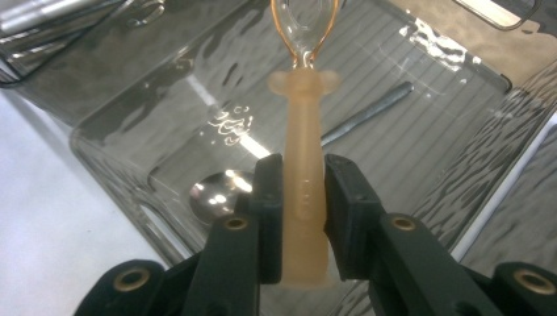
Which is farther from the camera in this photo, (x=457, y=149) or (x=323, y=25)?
(x=457, y=149)

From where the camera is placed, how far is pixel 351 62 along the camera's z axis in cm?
23.2

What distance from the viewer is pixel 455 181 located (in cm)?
17.2

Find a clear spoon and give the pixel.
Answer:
(302, 163)

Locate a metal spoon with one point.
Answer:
[217, 194]

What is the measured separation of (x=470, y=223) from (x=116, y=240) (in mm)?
201

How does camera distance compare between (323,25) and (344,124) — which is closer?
(323,25)

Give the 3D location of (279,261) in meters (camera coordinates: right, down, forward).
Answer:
(0.000, 0.027, 0.074)

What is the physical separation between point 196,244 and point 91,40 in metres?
0.131

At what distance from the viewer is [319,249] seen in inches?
3.23

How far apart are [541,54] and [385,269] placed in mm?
235

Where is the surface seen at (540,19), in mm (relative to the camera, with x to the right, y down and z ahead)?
(173, -92, 188)

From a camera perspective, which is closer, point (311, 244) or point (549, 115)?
point (311, 244)

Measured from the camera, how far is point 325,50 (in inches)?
9.25

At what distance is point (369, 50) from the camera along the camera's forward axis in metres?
0.236

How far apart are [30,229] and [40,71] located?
112 mm

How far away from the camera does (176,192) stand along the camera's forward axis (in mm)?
196

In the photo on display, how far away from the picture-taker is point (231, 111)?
0.709 feet

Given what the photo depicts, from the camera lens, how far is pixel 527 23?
0.195m
